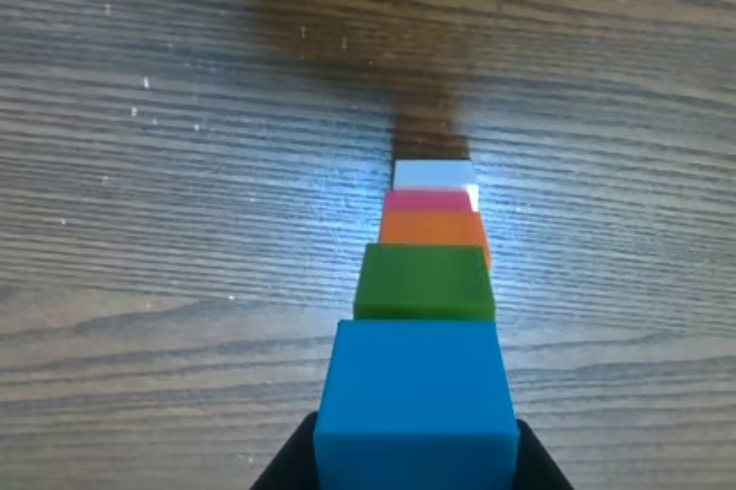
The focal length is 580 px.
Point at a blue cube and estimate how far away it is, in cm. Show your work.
Position in the image: (415, 426)
Edge pixels: (315, 442), (518, 442)
Span in the image = 518 - 315 = 203 px
Actual span ≈ 2.6 cm
Distance from the camera = focal length × actual span / span in the image = 580 × 2.6 / 203 = 7.4 cm
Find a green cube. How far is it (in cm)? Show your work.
Position in the image: (424, 281)
Edge pixels: (360, 281), (490, 283)
Span in the image = √((490 - 360)² + (283 - 281)²) = 130 px
Actual span ≈ 2.5 cm
Distance from the camera = focal length × actual span / span in the image = 580 × 2.5 / 130 = 11.2 cm
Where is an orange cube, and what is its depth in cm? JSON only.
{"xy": [411, 228], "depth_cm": 13.8}
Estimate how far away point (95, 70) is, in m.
0.18
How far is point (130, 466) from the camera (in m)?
0.26
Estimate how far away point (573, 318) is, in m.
0.23
